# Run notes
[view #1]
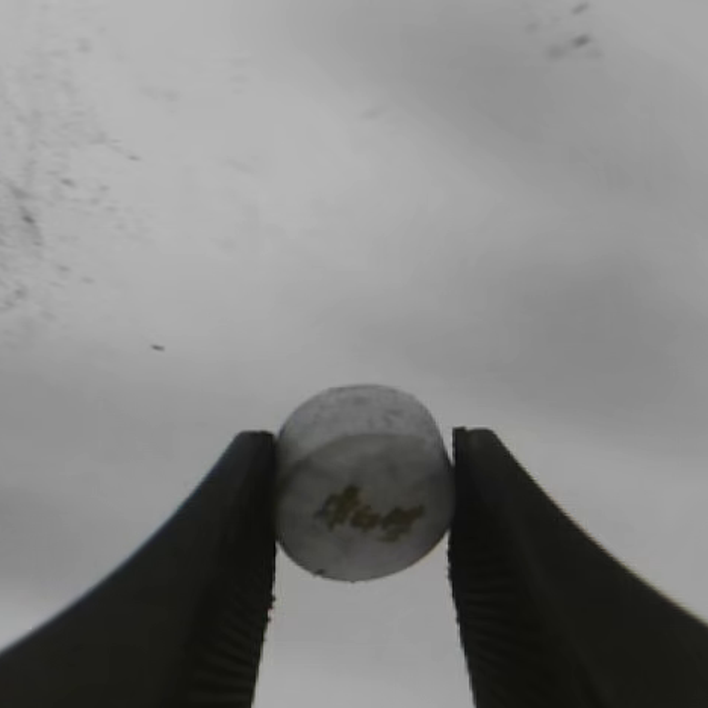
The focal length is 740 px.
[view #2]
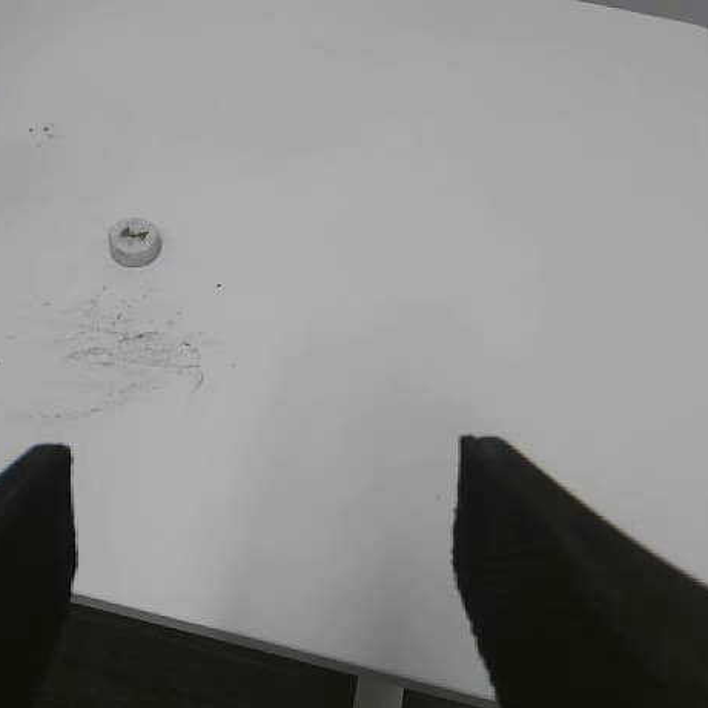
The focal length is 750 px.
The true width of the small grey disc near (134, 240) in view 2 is 0.031m.
